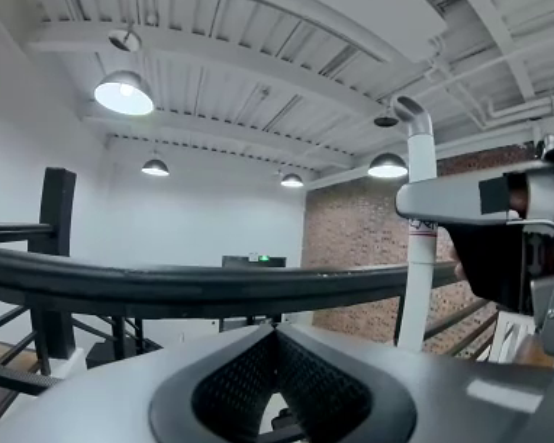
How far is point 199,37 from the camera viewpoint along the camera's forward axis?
179.4 cm

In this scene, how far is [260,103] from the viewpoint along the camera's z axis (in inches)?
126.41

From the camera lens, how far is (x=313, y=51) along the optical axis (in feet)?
6.68

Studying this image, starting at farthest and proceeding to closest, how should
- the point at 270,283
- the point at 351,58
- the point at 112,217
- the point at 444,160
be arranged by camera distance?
the point at 112,217, the point at 444,160, the point at 351,58, the point at 270,283

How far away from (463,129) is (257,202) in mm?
4815

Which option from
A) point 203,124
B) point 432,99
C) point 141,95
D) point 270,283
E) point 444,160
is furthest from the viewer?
point 203,124

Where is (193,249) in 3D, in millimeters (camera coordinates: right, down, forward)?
(-2063, 685, 5181)

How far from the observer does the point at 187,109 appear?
11.115 feet

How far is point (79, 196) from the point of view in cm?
309.7

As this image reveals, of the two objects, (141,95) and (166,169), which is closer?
(141,95)

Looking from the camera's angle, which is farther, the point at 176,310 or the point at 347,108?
the point at 347,108

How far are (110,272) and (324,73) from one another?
2.98 meters

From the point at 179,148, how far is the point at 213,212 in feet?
5.99

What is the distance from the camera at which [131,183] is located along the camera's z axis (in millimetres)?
4496

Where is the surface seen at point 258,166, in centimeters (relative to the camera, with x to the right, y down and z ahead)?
(-49.6, -152.6, 590.8)

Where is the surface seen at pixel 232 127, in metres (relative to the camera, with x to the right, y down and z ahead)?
(-0.823, -1.777, 3.872)

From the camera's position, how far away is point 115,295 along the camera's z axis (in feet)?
0.84

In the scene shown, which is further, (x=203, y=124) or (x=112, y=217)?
(x=112, y=217)

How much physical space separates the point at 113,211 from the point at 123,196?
413mm

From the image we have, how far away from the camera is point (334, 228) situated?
17.852 feet

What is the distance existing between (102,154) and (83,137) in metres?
1.00

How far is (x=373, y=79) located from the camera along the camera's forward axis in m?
2.35

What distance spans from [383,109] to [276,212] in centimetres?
397.9
